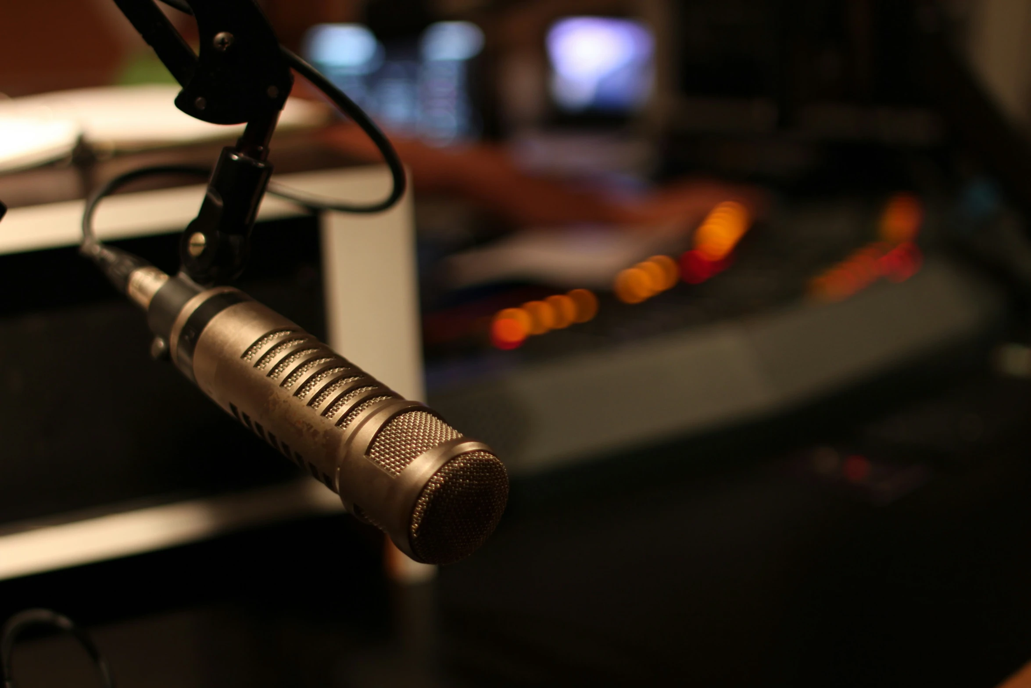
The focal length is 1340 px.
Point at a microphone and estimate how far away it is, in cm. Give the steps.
Position in the image: (323, 414)
Edges: (94, 250), (490, 531)
Size in the image = sqrt((490 - 94)^2 + (531 - 250)^2) = 486 px
True size: about 21.0 cm
Depth = focal length * true size / size in the image = 1340 * 21.0 / 486 = 57.9 cm
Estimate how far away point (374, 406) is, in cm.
57.4
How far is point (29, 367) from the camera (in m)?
0.832
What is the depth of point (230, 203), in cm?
63.9
